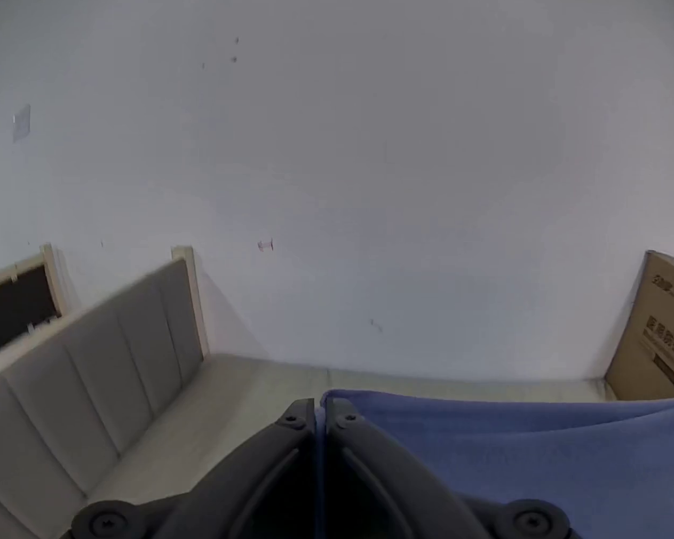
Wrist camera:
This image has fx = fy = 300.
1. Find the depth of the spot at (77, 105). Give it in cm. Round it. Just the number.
78
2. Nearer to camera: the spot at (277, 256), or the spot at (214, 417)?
spot at (214, 417)
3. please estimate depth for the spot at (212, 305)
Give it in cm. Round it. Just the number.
95
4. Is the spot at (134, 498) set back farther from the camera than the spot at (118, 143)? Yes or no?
no
